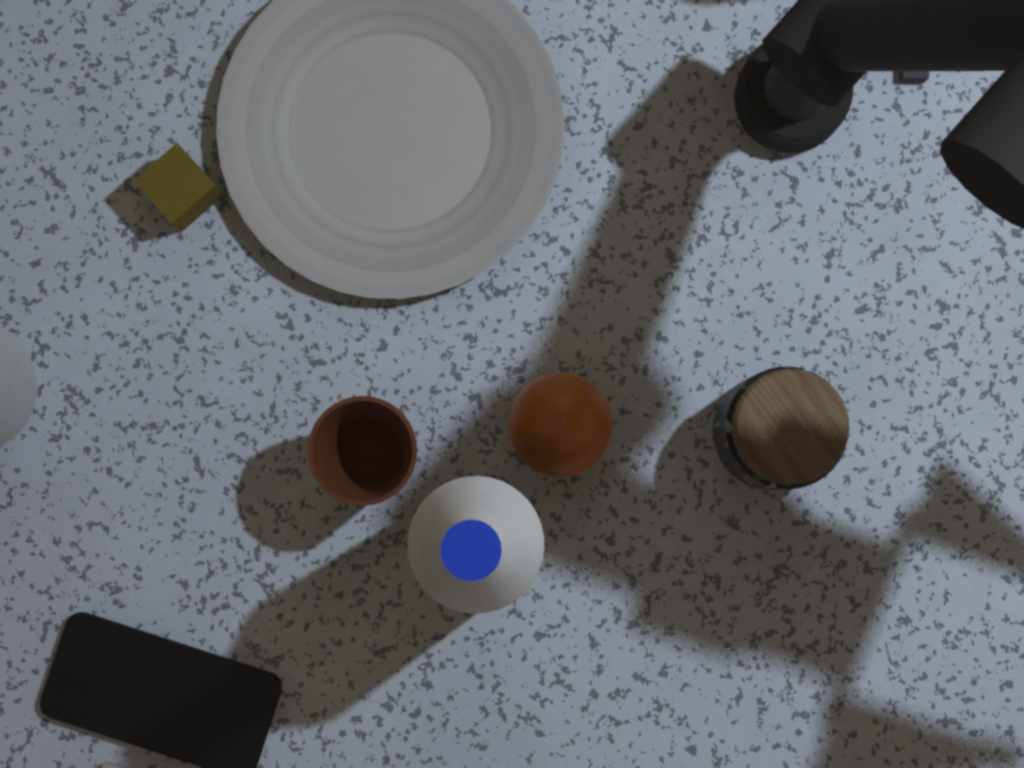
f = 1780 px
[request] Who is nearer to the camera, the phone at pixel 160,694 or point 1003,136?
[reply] point 1003,136
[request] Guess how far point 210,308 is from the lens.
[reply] about 46.5 inches
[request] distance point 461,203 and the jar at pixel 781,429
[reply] about 10.5 inches
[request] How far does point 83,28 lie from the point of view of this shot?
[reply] about 47.0 inches
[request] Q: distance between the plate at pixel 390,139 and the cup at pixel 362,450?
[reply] about 8.2 inches
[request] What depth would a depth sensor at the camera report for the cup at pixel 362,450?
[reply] about 46.1 inches
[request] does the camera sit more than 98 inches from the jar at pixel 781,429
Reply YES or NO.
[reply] NO
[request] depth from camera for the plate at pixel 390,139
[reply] about 46.7 inches
